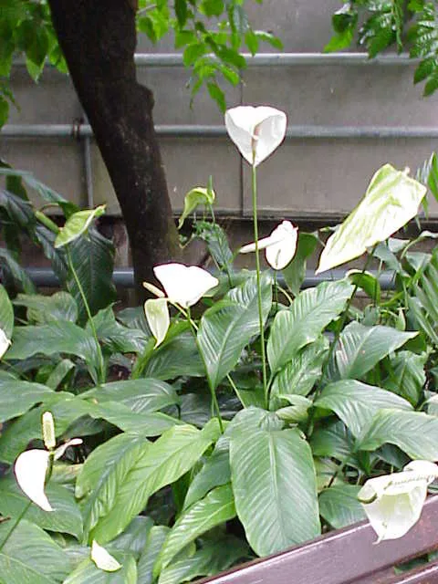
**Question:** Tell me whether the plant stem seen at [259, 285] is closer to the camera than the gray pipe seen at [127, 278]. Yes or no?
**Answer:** Yes

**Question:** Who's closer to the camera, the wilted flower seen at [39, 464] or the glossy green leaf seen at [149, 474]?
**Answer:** Of the wilted flower seen at [39, 464] and the glossy green leaf seen at [149, 474], the one in front from the camera's view is the wilted flower.

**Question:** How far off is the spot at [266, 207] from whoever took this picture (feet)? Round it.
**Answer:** From the look of it, the spot at [266, 207] is 16 ft from the camera.

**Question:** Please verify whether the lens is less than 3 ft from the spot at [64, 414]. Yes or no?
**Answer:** No

